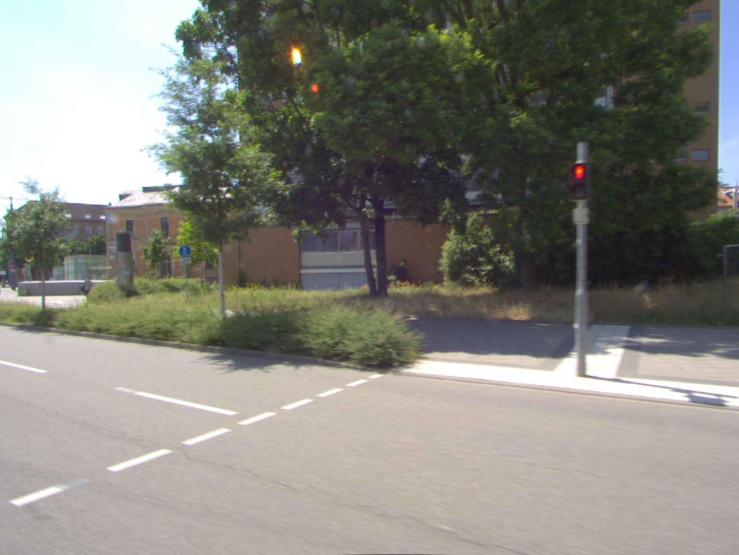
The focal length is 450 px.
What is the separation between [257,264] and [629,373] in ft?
95.4

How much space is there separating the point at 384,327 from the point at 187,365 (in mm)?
3883

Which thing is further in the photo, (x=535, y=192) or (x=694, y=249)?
(x=694, y=249)

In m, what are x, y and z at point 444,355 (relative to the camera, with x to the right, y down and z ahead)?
(1.50, 1.50, 8.93)

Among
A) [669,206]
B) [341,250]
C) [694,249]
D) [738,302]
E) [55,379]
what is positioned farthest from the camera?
[341,250]

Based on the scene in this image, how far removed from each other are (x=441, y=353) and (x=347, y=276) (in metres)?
22.3

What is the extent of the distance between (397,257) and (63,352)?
21.4 m

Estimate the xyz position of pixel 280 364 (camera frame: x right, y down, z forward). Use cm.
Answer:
(-171, 162, 886)

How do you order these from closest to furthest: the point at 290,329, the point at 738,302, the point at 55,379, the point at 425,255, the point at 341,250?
1. the point at 55,379
2. the point at 290,329
3. the point at 738,302
4. the point at 425,255
5. the point at 341,250

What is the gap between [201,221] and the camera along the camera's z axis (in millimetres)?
10582

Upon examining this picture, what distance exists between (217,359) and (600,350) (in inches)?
306

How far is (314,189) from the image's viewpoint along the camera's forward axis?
19.2 meters

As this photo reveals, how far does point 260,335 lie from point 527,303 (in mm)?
9144

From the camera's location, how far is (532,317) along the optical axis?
13326 millimetres

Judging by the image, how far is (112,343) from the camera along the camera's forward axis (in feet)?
40.8

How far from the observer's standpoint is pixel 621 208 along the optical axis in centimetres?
1418

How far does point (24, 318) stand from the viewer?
18.9 m

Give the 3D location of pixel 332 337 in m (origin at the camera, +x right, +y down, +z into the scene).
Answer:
(-0.71, 1.12, 8.83)

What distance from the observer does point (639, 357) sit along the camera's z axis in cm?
803

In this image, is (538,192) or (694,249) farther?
(694,249)

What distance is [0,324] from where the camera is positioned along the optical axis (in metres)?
19.0

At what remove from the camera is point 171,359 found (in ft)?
31.5
